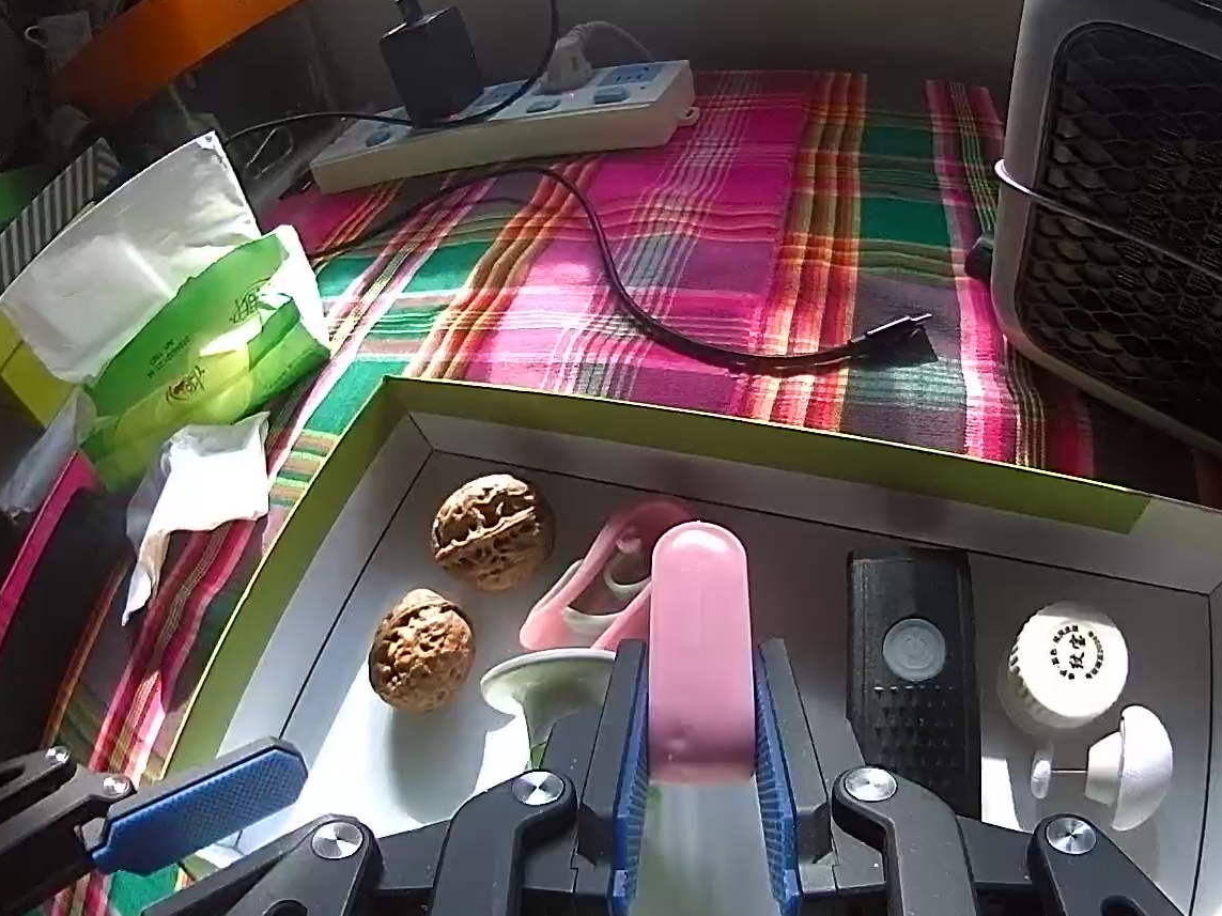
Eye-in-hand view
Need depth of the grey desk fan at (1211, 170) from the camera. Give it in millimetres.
101 mm.

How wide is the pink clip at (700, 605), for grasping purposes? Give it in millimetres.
17 mm.

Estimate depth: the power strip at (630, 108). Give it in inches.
11 in.

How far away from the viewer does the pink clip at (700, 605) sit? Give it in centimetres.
11 cm.

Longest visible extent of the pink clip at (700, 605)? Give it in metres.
0.05 m.

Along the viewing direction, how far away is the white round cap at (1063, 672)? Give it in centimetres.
12 cm.

